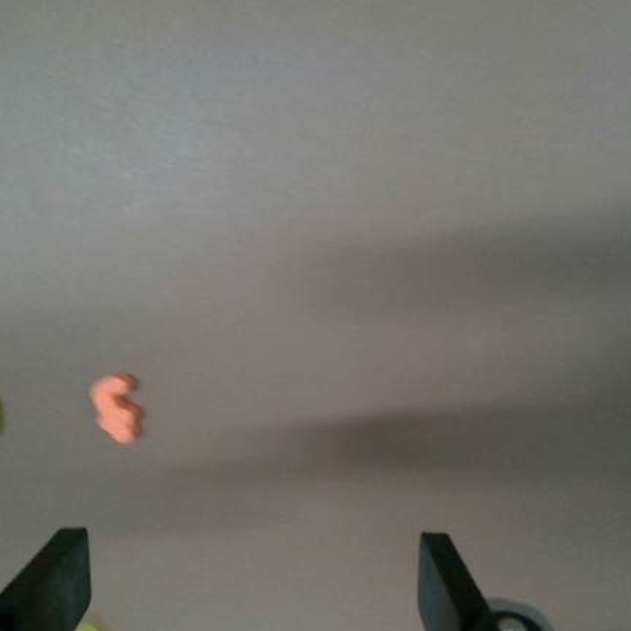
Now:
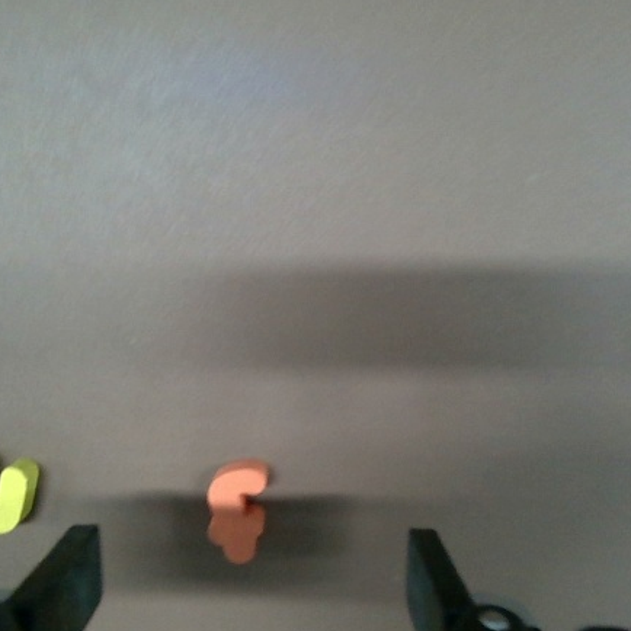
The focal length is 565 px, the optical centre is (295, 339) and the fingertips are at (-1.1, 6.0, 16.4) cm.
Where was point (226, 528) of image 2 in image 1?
[108, 418]
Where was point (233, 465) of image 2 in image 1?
[106, 376]
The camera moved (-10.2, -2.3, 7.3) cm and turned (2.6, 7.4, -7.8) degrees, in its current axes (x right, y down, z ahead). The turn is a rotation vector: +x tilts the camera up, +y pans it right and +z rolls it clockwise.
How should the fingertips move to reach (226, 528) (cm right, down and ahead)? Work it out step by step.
Match in image 1: (108, 418)
Lens distortion: small
With the camera's turn undone = (108, 418) rotated by (-2.6, -7.4, 7.8) degrees = (10, 416)
Shift in x = 10 − 226 = -216 px
Pixels from centre = 10 − 295 = -285 px
Depth = (focal length × move right − pixels from centre × move ahead) / shift = (565 × (-10.2) − (-285) × 7.3) / (-216) = (-5763 − (-2080.5)) / (-216) = -3682.5 / (-216) = 17.0 cm
Right of the camera = (x − centre x) × depth / focal length = (226 − 295) × 17.0 / 565 = -2.1 cm
Down from the camera = (y − centre y) × depth / focal length = (528 − 339) × 17.0 / 565 = 5.7 cm
From the fingertips = (right, down, depth) − fingertips = (-2.1, 5.7, 17.0) − (-1.1, 6.0, 16.4) = (-1.0, -0.3, 0.6) cm
Would the fingertips close on that exact spot? maybe
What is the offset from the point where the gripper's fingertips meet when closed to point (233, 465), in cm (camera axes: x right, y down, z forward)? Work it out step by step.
Match in image 1: (106, 376)
Lens distortion: small
With the camera's turn undone = (106, 376) rotated by (-2.6, -7.4, 7.8) degrees = (15, 372)
Shift in x = 15 − 233 = -218 px
Pixels from centre = 15 − 295 = -280 px
Depth = (focal length × move right − pixels from centre × move ahead) / shift = (565 × (-10.2) − (-280) × 7.3) / (-218) = (-5763 − (-2044)) / (-218) = -3719 / (-218) = 17.1 cm
Right of the camera = (x − centre x) × depth / focal length = (233 − 295) × 17.1 / 565 = -1.9 cm
Down from the camera = (y − centre y) × depth / focal length = (465 − 339) × 17.1 / 565 = 3.8 cm
From the fingertips = (right, down, depth) − fingertips = (-1.9, 3.8, 17.1) − (-1.1, 6.0, 16.4) = (-0.8, -2.2, 0.7) cm
Would the fingertips close on that exact spot? no
